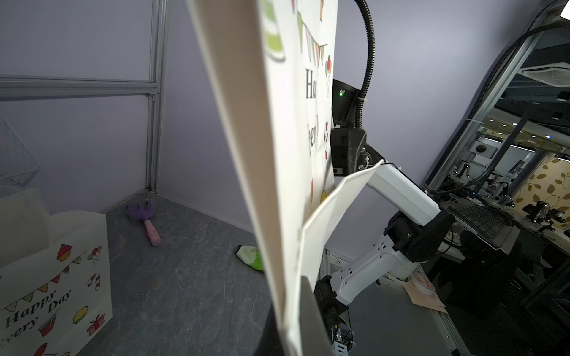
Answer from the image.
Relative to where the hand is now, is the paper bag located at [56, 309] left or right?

Left

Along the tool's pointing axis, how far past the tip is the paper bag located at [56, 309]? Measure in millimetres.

Around 128 millimetres

